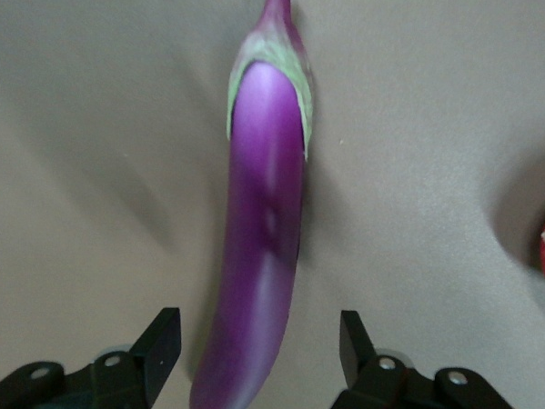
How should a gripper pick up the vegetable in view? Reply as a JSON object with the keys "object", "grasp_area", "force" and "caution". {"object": "eggplant", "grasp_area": "across the middle of the body, with one finger on each long side", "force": "gentle but firm", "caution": "the smooth skin may slip or bruise, so avoid squeezing hard or pulling by the stem"}
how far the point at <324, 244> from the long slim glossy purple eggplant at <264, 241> around 51 mm
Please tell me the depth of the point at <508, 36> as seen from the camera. around 152 mm
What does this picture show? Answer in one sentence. A long, glossy purple eggplant with a pale green-edged cap lies on a plain light grey surface between two black gripper fingers, with a bit of something red at the right edge.
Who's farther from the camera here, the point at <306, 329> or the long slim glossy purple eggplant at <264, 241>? the point at <306, 329>
